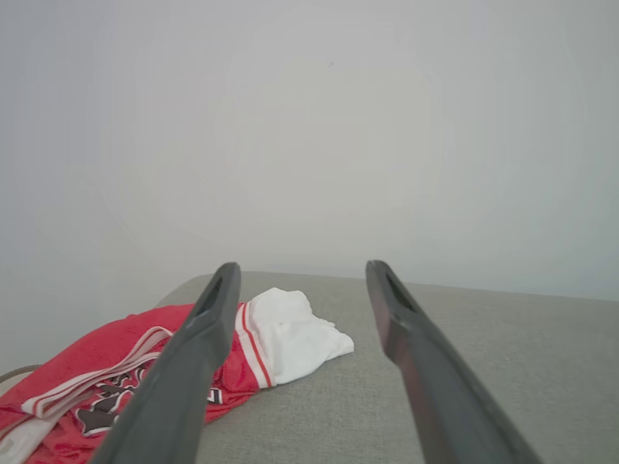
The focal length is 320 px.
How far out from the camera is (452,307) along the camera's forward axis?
43.6 centimetres

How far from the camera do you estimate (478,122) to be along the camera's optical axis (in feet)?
1.820

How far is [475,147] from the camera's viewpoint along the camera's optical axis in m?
0.570

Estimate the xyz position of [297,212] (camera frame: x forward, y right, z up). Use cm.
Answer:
(65.7, -2.2, 3.9)

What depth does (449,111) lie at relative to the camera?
1.822ft

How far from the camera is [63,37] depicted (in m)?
0.588

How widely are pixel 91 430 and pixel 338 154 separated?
1.714 ft

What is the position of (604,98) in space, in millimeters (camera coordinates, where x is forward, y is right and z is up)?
(515, 499, 226)

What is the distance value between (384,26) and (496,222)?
41.1 centimetres

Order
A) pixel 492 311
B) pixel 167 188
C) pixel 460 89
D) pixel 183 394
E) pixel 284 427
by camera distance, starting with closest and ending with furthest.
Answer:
pixel 183 394, pixel 284 427, pixel 492 311, pixel 460 89, pixel 167 188

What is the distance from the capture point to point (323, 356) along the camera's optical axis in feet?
1.110

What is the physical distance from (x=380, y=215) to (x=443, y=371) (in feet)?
1.924

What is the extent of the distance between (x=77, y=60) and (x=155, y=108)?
0.182 m

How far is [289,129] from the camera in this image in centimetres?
60.0

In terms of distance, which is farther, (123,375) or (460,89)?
(460,89)

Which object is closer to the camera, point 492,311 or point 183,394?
point 183,394

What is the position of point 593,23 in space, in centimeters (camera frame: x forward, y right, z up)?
(48.0, 45.7, 33.5)

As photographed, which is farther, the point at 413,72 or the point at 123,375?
the point at 413,72

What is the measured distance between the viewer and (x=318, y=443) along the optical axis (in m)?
0.261

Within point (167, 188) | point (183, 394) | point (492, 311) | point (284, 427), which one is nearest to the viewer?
point (183, 394)

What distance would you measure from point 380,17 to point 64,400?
648 mm

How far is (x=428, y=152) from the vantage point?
1.914ft

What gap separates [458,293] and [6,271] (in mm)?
1013
